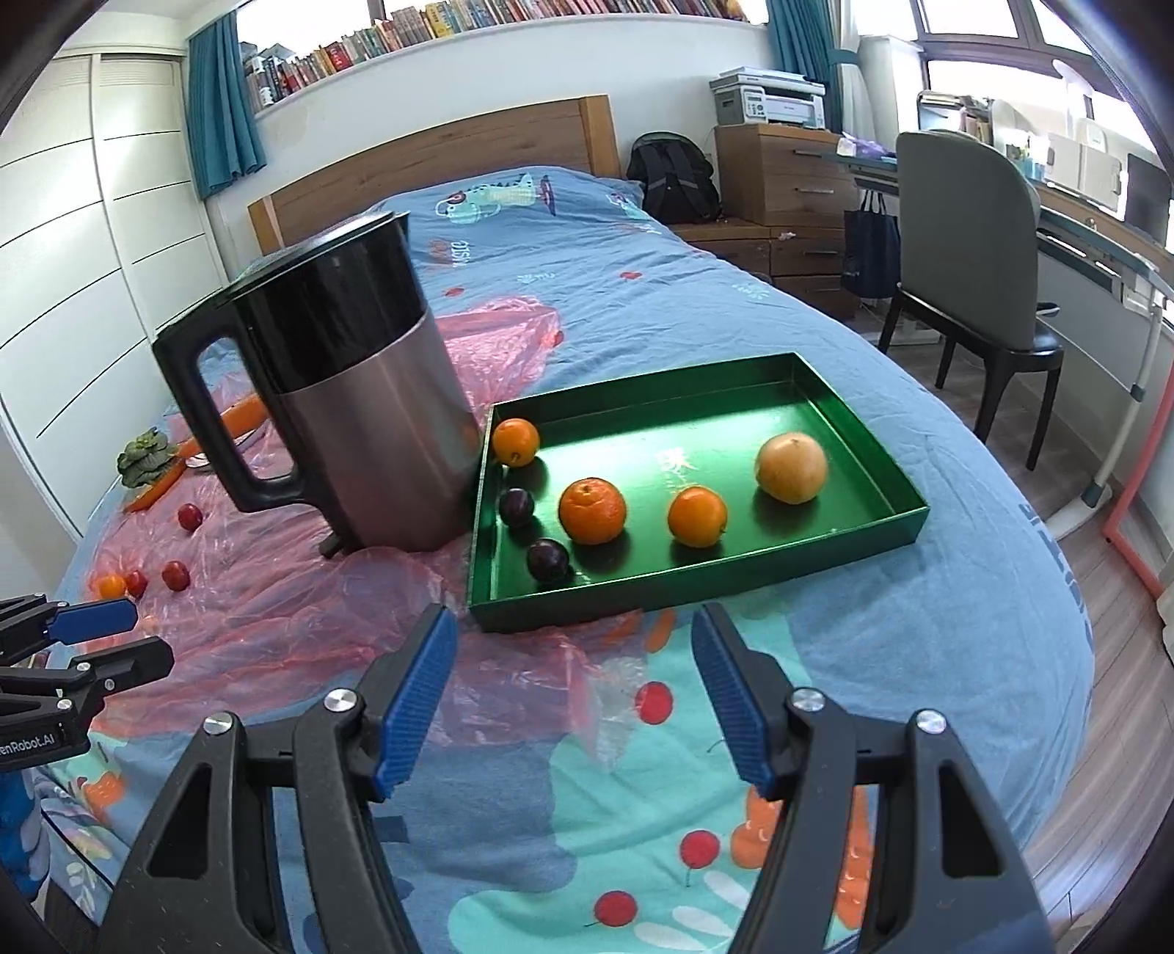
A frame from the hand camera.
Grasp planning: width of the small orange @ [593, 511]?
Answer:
0.043 m
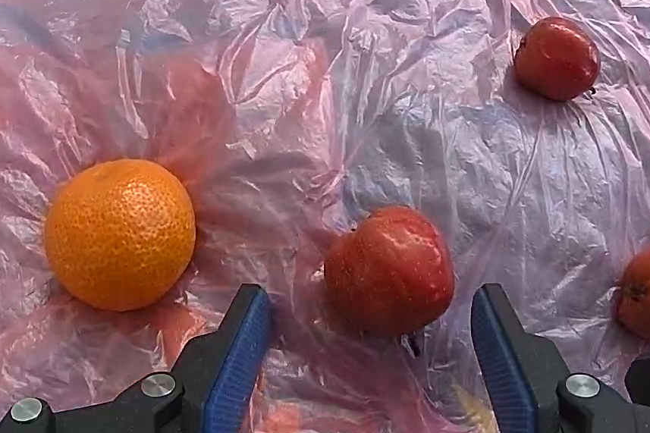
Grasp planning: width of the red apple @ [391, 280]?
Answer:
0.034 m
